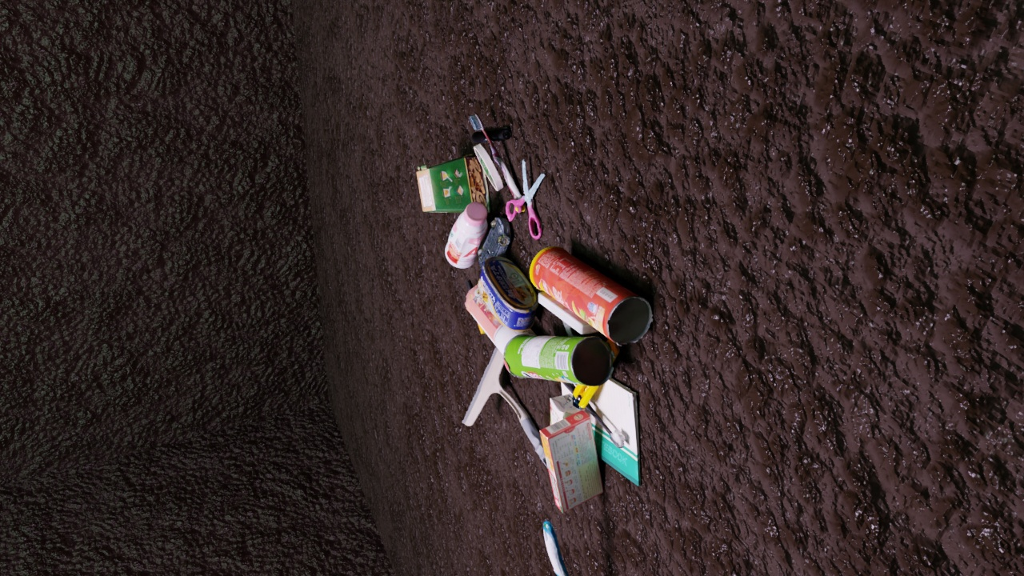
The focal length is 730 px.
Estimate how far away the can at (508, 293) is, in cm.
127.5
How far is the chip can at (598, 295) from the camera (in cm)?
102.1
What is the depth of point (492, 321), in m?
1.288
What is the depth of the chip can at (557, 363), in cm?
109.5
